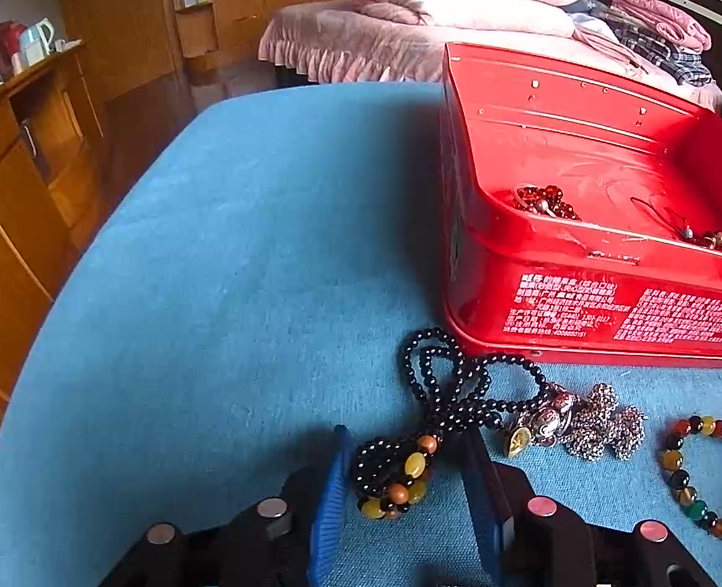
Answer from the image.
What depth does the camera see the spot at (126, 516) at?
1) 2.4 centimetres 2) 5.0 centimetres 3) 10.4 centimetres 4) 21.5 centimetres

3)

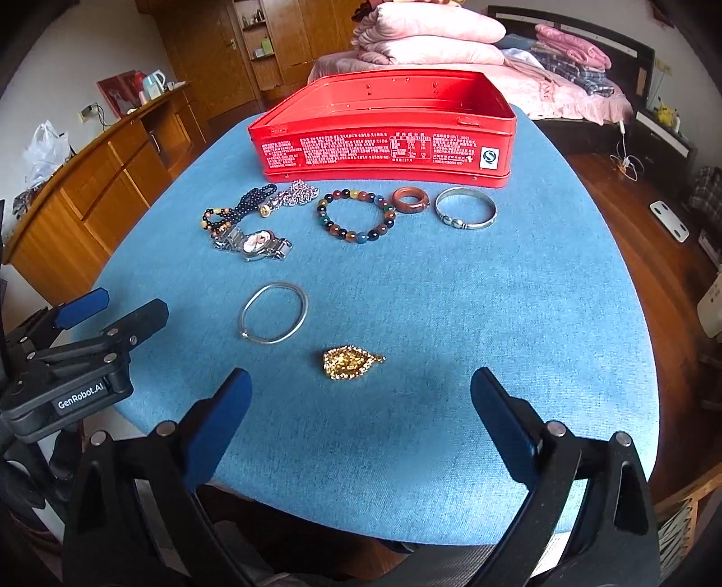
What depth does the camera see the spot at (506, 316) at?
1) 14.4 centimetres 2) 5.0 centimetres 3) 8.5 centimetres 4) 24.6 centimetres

1)

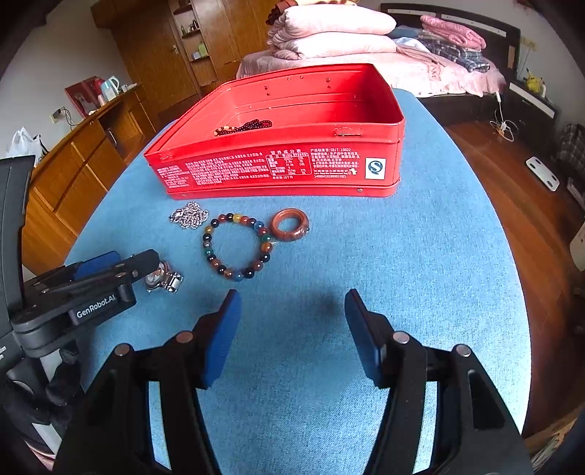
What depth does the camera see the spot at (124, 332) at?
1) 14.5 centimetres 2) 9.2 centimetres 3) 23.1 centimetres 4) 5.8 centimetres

1)

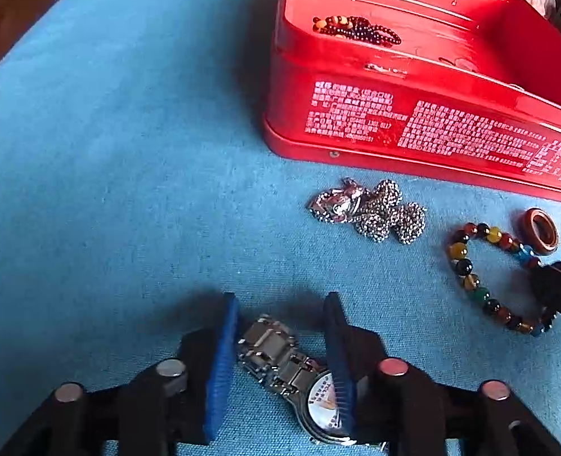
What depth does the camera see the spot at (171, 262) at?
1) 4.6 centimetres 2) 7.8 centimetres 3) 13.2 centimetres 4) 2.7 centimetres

3)

